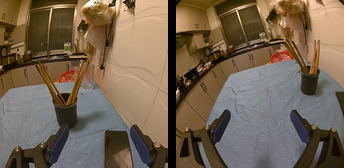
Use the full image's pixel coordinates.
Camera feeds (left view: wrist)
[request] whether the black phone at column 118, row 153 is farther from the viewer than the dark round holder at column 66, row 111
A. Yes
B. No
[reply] B
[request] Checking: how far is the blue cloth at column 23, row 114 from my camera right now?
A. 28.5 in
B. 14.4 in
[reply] B
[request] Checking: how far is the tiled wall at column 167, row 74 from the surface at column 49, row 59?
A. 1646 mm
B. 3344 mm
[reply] A
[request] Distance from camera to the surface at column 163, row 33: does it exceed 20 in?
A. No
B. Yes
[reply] A
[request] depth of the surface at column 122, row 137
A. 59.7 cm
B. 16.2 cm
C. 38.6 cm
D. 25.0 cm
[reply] D
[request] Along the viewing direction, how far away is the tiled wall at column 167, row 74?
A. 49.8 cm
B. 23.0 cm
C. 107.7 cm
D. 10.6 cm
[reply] B
